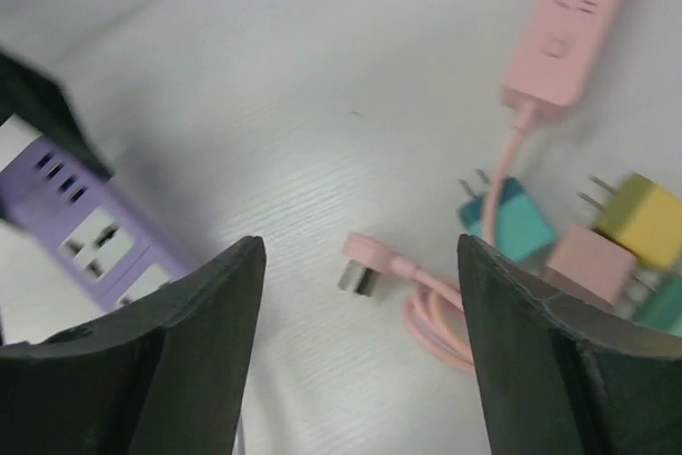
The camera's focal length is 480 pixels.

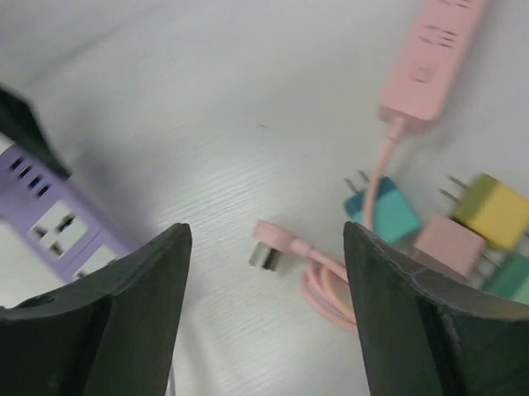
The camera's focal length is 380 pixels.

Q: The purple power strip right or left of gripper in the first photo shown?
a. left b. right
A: a
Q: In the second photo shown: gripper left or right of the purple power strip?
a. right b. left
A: a
